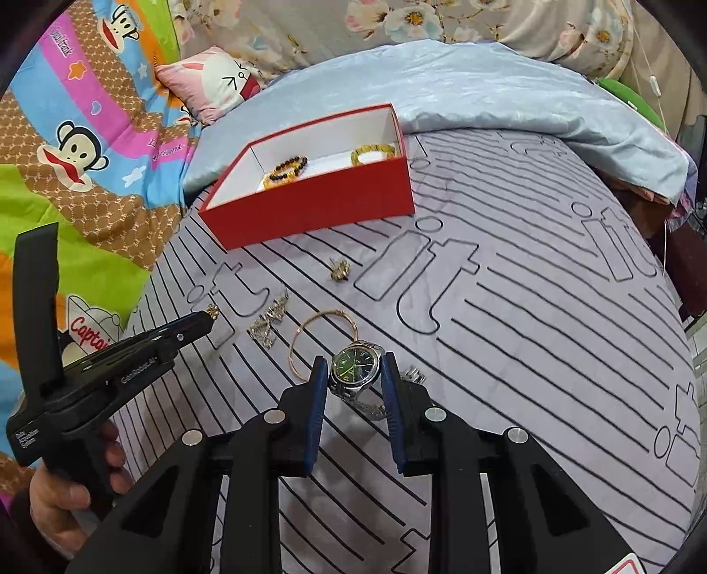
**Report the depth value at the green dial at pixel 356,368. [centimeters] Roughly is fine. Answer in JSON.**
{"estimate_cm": 12}

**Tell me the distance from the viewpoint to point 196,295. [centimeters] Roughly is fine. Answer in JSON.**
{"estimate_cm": 28}

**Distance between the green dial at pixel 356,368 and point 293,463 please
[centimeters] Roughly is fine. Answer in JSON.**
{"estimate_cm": 6}

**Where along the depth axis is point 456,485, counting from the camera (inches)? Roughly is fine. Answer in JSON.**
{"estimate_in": 2}

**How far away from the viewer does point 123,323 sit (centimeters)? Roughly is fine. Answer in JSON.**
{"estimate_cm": 31}

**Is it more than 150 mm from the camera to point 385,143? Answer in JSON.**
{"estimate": true}

